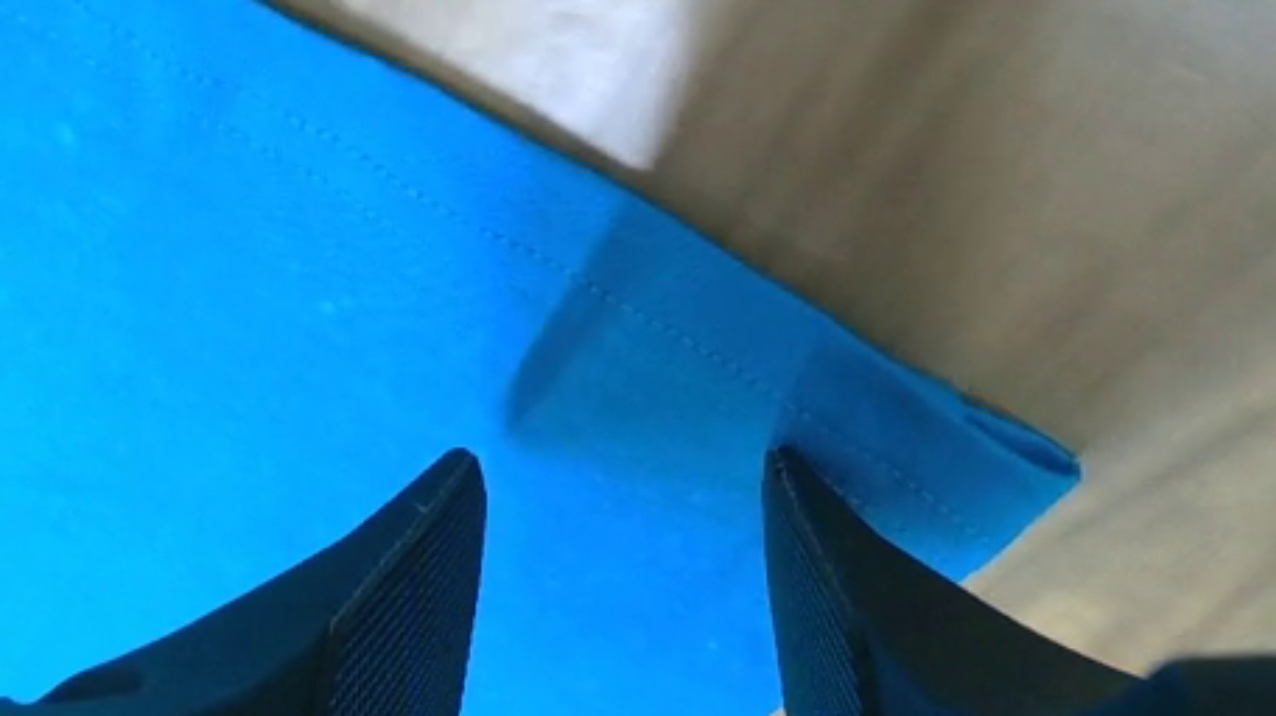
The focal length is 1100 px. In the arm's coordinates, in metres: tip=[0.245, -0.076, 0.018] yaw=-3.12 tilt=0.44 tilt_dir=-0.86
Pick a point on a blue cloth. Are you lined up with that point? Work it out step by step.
Blue cloth: at (141, 275)
Spot straight below the gripper: (632, 447)
Gap right in the image ≈ -0.077 m
Gap up in the image ≈ 0.018 m
Image right, in the arm's axes = (cos(yaw), sin(yaw)) = (cos(-3.12), sin(-3.12)) = (-1.000, -0.022)
Image up, in the arm's axes = (-sin(yaw), cos(yaw)) = (0.022, -1.000)
Move = gap right × image right + gap up × image up = -0.077 × (-1.000, -0.022) + 0.018 × (0.022, -1.000) = (0.077, -0.016) m
New position = tip + move = (0.245, -0.076) + (0.077, -0.016) = (0.322, -0.092) m
Length of the move = √(0.077² + (-0.016)²) = 0.079 m
Lined up (within 0.02 m)? 0.079 ≥ 0.02, so no
